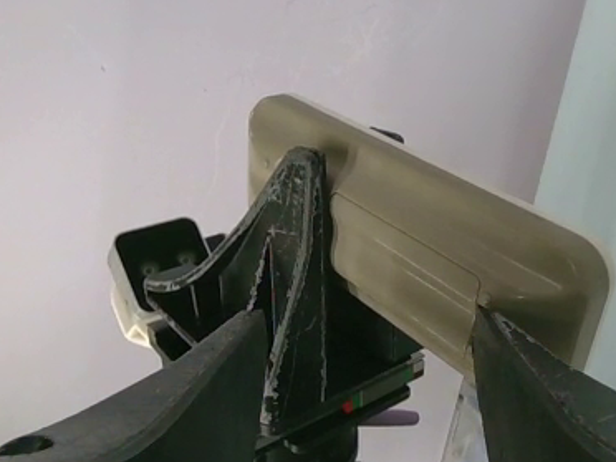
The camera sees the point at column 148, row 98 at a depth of 65.1 centimetres.
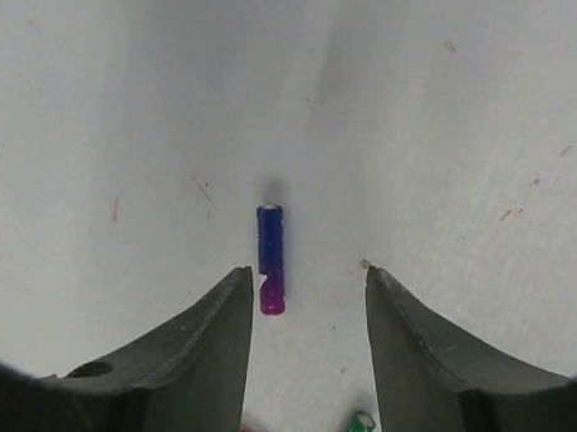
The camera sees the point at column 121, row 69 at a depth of 19.5 centimetres.
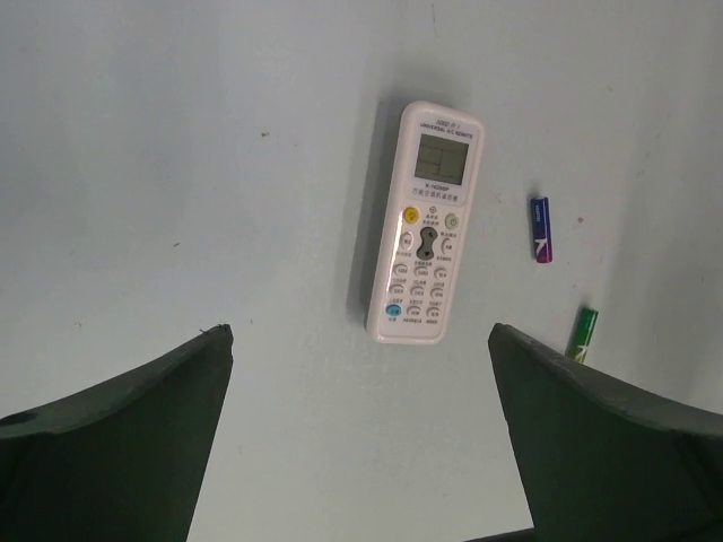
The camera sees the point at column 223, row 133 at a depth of 21.7 centimetres.
